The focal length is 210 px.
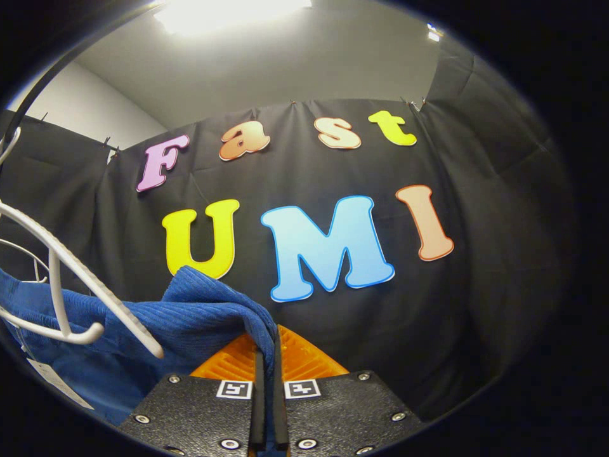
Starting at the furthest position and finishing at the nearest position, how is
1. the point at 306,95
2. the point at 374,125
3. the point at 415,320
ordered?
the point at 306,95 → the point at 374,125 → the point at 415,320

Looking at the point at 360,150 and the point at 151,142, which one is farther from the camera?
the point at 151,142

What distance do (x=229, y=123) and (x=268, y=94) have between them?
57.71 inches

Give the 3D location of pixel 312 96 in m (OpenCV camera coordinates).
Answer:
(0.179, -1.737, 1.897)

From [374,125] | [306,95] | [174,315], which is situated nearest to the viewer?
[174,315]

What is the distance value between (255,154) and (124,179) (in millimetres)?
735

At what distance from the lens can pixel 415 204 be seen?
622mm

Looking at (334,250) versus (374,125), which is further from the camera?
(374,125)

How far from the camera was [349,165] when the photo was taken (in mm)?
685

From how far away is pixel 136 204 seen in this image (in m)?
0.675

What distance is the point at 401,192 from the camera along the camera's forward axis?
63.8cm

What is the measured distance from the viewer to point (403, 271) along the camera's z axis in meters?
0.547

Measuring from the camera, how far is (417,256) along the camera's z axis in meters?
0.562

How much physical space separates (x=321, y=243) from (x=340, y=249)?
0.196ft

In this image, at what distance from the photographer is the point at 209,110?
179.4 centimetres

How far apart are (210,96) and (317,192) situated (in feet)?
6.585

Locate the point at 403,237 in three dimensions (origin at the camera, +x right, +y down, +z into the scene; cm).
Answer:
(31.1, 3.0, 58.3)

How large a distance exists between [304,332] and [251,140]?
82.9 cm

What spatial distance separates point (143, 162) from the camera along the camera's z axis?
0.747 m

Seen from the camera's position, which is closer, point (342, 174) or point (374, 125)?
point (342, 174)

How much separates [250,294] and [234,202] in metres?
0.358

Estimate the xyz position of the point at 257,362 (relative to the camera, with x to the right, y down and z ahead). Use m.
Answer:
(-0.021, 0.082, 0.085)

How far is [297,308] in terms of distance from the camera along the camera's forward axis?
51.7cm
